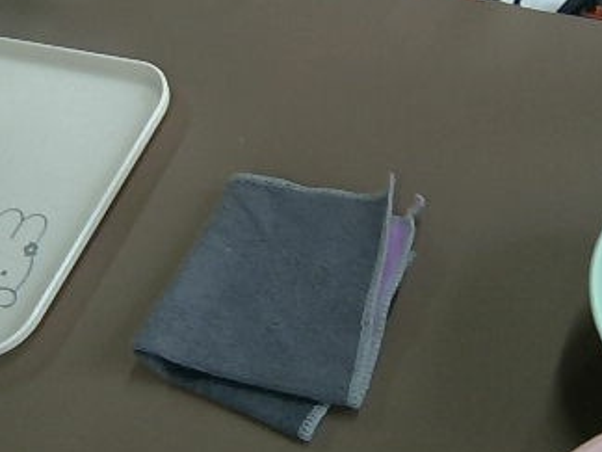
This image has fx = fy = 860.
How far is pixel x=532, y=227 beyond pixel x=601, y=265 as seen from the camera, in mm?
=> 82 mm
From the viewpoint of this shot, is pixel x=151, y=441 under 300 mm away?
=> no
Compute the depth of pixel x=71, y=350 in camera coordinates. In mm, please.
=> 498 mm
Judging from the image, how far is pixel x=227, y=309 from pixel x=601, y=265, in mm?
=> 200 mm
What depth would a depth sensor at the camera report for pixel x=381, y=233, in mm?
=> 464 mm
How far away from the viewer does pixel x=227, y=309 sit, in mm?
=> 469 mm
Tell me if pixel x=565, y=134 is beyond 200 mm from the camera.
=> yes
